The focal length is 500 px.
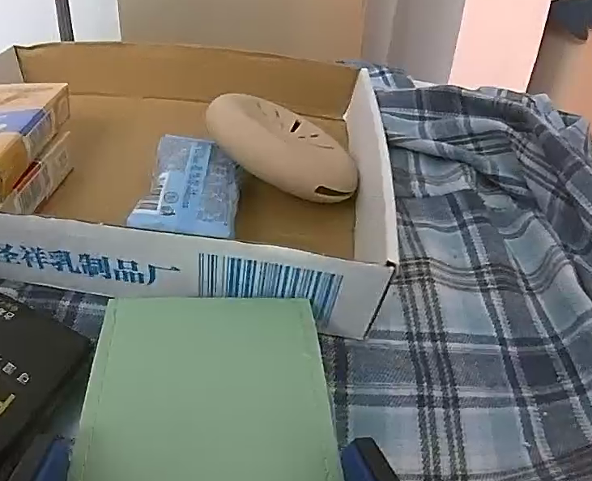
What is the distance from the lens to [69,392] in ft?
0.457

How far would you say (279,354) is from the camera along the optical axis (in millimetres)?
144

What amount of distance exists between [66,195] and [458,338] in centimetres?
19.3

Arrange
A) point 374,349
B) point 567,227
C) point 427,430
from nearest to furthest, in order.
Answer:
point 427,430, point 374,349, point 567,227

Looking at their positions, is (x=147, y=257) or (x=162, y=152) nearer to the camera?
(x=147, y=257)

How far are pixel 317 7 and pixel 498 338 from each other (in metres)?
0.924

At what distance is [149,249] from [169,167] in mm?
55

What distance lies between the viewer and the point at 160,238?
15.8cm

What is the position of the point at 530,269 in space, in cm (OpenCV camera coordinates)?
(12.2, 1.1, 23.6)

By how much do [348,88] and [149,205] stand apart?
0.559ft

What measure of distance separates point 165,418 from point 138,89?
0.823ft

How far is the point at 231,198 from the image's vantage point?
0.677 feet

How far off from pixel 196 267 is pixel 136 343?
0.037 meters

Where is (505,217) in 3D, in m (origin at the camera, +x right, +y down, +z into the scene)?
(0.120, -0.016, 0.267)

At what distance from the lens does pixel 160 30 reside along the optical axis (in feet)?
3.137

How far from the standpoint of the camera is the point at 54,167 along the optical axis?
0.224m

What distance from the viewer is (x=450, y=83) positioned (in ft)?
3.877

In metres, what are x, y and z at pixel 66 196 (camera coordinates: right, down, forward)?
(-0.112, -0.024, 0.228)

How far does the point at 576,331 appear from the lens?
19.6 cm

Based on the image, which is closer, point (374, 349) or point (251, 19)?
point (374, 349)

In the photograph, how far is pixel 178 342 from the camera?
142mm

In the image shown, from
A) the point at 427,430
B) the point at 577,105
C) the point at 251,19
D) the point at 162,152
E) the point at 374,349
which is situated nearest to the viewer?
the point at 427,430

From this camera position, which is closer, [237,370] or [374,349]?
[237,370]
